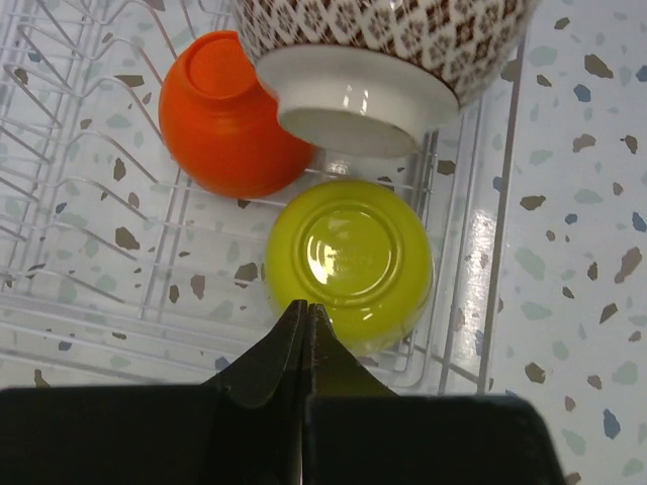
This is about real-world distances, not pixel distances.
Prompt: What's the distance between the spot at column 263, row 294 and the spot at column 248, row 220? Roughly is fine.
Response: About 2 in

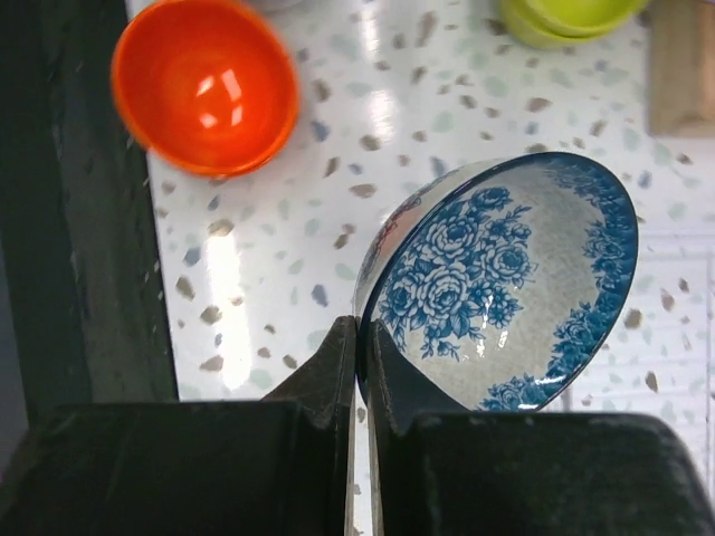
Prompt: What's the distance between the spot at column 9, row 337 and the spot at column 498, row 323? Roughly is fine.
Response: About 14 in

